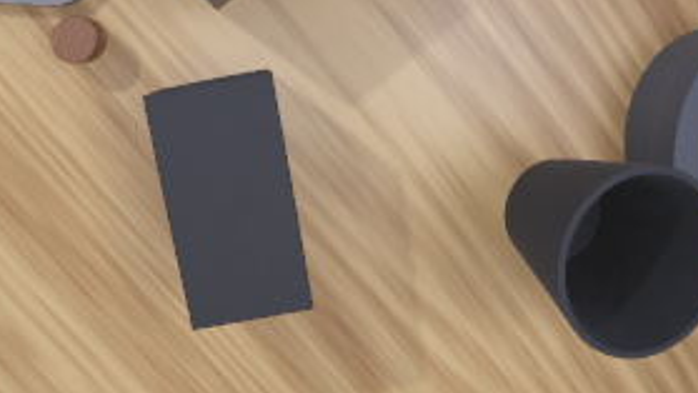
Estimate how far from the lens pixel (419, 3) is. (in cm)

33.3 centimetres

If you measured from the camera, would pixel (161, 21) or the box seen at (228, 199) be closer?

the box seen at (228, 199)

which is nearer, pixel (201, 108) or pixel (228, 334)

pixel (201, 108)

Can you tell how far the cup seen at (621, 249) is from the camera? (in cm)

33.6 centimetres

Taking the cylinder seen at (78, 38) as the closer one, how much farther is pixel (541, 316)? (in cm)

7.1 centimetres

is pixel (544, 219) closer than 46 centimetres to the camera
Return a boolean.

true

